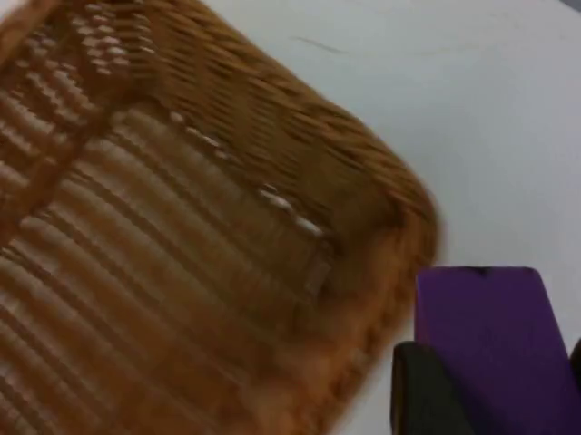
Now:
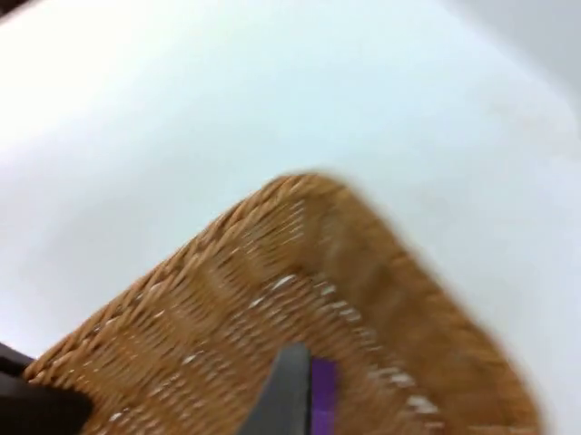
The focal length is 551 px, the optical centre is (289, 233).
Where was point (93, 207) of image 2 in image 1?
out of view
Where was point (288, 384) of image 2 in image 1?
on the gripper
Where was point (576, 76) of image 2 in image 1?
out of view
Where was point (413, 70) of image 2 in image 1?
out of view
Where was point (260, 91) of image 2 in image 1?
out of view
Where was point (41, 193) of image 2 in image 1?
out of view
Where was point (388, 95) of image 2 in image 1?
out of view
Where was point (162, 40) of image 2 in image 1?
out of view
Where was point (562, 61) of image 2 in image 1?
out of view
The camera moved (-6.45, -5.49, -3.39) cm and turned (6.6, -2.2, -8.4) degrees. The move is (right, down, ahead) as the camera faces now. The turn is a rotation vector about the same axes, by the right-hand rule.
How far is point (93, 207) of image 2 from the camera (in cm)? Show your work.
Match in image 1: out of view, so can't triangulate
Estimated depth ~ 49.3 cm
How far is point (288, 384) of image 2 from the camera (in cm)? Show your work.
Match in image 1: it moves with the camera, so can't triangulate
Estimated depth ~ 9.5 cm
